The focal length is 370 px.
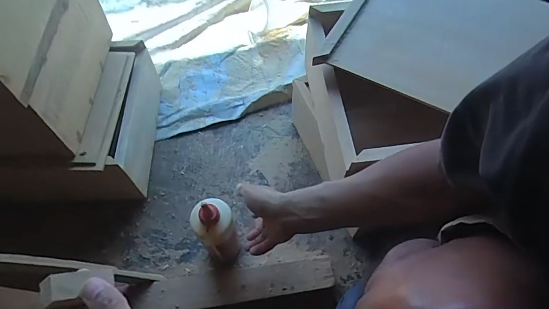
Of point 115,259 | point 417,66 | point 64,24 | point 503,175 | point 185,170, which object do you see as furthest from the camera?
point 185,170

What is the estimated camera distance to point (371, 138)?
0.68 m

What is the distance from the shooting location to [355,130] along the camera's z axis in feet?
2.23

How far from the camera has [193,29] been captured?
97.7cm

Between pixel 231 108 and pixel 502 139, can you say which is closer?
pixel 502 139

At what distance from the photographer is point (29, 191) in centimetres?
68.7

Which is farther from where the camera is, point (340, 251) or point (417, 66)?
point (340, 251)

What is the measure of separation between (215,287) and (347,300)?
0.23 m

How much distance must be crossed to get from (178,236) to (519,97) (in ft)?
2.08

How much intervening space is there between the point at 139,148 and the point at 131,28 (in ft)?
1.49

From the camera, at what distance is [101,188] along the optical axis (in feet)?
2.35

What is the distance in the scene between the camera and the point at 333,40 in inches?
21.42

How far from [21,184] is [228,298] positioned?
0.43m

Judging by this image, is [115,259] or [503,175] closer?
[503,175]

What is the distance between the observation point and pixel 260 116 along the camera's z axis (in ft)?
2.79

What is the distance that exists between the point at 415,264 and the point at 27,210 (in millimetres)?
695

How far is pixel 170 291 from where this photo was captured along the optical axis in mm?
635

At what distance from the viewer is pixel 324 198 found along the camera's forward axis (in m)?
0.47

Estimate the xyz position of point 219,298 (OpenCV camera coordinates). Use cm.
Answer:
(-9.4, 24.5, 62.6)

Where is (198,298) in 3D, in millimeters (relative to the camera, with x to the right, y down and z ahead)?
(-129, 245, 627)

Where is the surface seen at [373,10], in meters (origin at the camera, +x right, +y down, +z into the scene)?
(0.155, -0.226, 0.577)

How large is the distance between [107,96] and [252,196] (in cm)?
37.5

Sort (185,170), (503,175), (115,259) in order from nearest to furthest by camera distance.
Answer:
(503,175) < (115,259) < (185,170)
